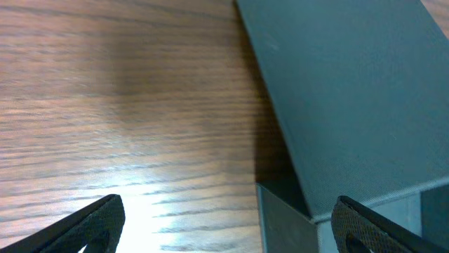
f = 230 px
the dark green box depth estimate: 17 cm
